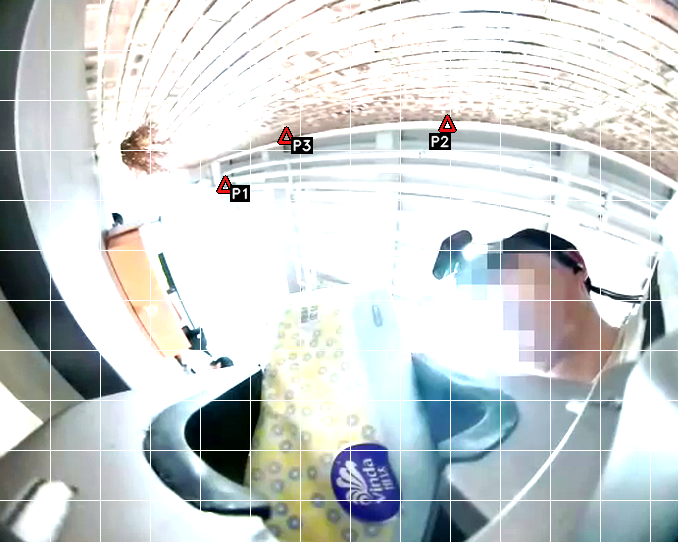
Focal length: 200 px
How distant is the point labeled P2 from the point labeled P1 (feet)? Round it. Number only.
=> 10
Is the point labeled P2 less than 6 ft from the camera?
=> yes
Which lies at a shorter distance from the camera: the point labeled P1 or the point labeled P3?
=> point labeled P3
